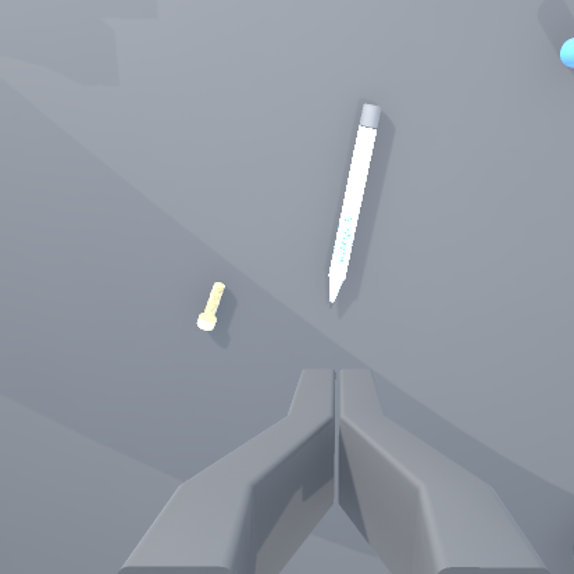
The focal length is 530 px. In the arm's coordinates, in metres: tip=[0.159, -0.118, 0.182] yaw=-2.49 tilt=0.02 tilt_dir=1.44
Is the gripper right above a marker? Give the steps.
Marker: pixel (353, 198)
Going straight down, the gripper lands at: (344, 205)
Offset right in the picture ≈ 0.006 m
Offset up in the picture ≈ 0.006 m
Picture right, in the arm's axes = (cos(yaw), sin(yaw)) = (cos(-2.49), sin(-2.49)) = (-0.795, -0.606)
Picture up, in the arm's axes = (-sin(yaw), cos(yaw)) = (0.606, -0.795)
Move = offset right × picture right + offset up × picture up = 0.006 × (-0.795, -0.606) + 0.006 × (0.606, -0.795) = (-0.001, -0.008) m
Goal = tip + move = (0.159, -0.118) + (-0.001, -0.008) = (0.158, -0.126) m
Length of the move = √((-0.001)² + (-0.008)²) = 0.008 m
Lined up (within 0.02 m)? 0.008 < 0.02, so yes
